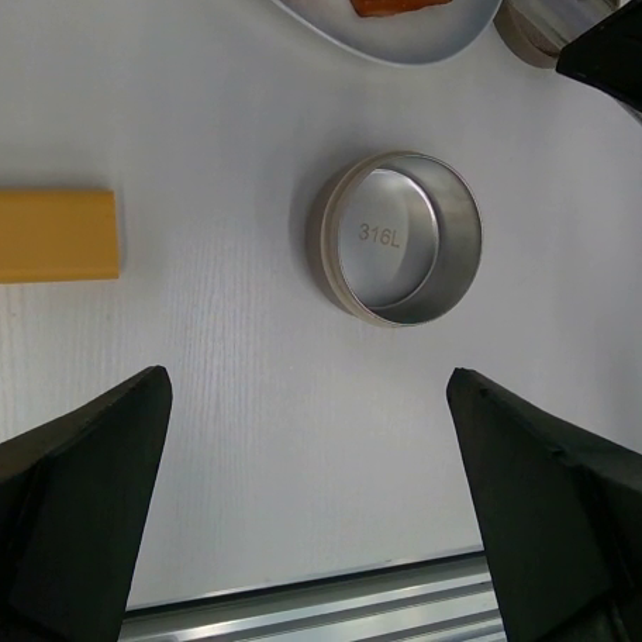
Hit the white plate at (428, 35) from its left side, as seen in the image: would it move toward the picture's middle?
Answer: no
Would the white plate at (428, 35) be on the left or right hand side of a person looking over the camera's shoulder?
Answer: right
